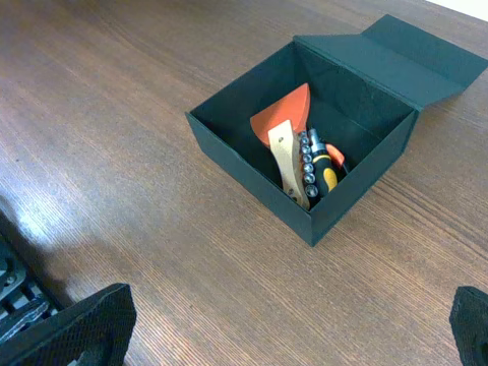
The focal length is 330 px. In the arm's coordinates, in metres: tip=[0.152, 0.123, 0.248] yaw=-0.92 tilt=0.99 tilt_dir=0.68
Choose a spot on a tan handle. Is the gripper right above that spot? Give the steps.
Tan handle: at (285, 142)
Going straight down, the gripper lands at: (303, 361)
Error right in the image: about -0.021 m
Error up in the image: about 0.235 m
Image right, in the arm's axes = (cos(yaw), sin(yaw)) = (cos(-0.92), sin(-0.92)) = (0.606, -0.796)
Image up, in the arm's axes = (-sin(yaw), cos(yaw)) = (0.796, 0.606)
Move = error right * image right + error up * image up = -0.021 * (0.606, -0.796) + 0.235 * (0.796, 0.606) = (0.174, 0.159) m
New position = tip + move = (0.152, 0.123) + (0.174, 0.159) = (0.326, 0.282) m
Distance to move = sqrt(0.174^2 + 0.159^2) = 0.236 m
Lined up (within 0.02 m)? 0.236 >= 0.02, so no
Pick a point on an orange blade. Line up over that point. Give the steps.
Orange blade: at (289, 108)
Going straight down, the gripper lands at: (303, 361)
Error right in the image: about -0.017 m
Error up in the image: about 0.292 m
Image right, in the arm's axes = (cos(yaw), sin(yaw)) = (cos(-0.92), sin(-0.92)) = (0.606, -0.796)
Image up, in the arm's axes = (-sin(yaw), cos(yaw)) = (0.796, 0.606)
Move = error right * image right + error up * image up = -0.017 * (0.606, -0.796) + 0.292 * (0.796, 0.606) = (0.222, 0.190) m
New position = tip + move = (0.152, 0.123) + (0.222, 0.190) = (0.374, 0.313) m
Distance to move = sqrt(0.222^2 + 0.190^2) = 0.292 m
Lined up before moving (within 0.02 m)? 0.292 >= 0.02, so no
